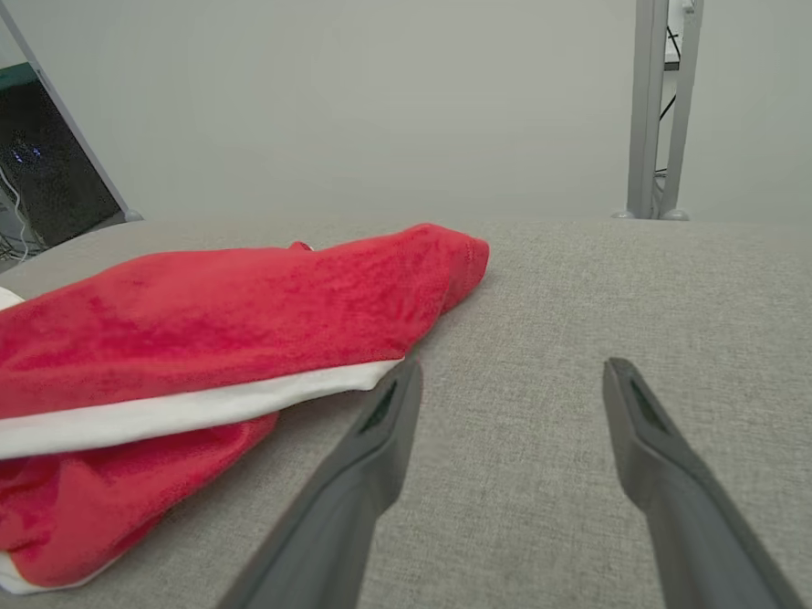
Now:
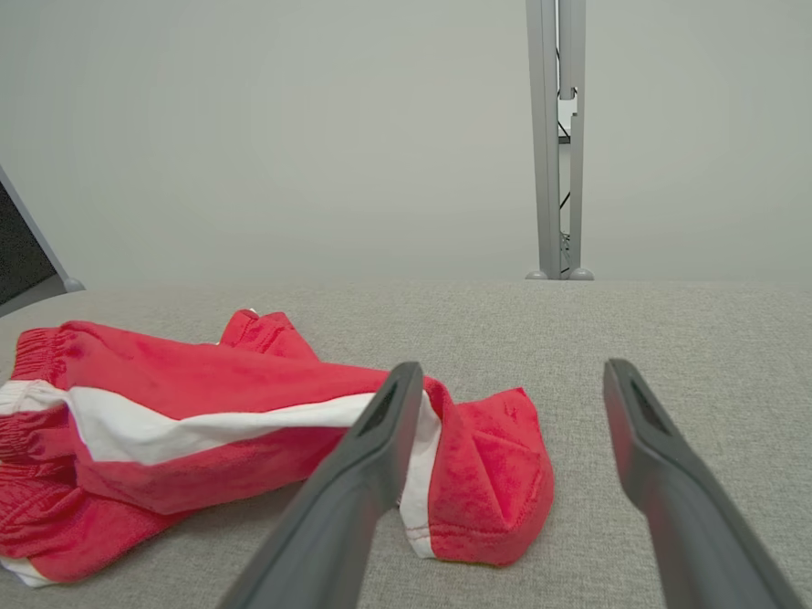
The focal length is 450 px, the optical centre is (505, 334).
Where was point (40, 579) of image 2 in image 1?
[33, 586]
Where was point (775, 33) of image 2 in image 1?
out of view
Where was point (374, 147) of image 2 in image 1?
[441, 60]
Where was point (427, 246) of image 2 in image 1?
[496, 181]
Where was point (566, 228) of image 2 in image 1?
[663, 164]
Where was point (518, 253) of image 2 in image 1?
[601, 191]
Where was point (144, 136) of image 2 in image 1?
[193, 52]
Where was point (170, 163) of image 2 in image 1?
[221, 83]
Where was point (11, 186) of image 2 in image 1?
[66, 111]
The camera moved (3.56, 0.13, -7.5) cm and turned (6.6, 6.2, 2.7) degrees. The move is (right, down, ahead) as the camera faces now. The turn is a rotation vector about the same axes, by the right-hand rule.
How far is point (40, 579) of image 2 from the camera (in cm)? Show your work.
In image 1: (33, 586)
Lens distortion: too large to triangulate
Depth ≈ 19.6 cm
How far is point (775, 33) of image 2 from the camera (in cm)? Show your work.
In image 1: out of view, so can't triangulate
Depth ≈ 51.8 cm
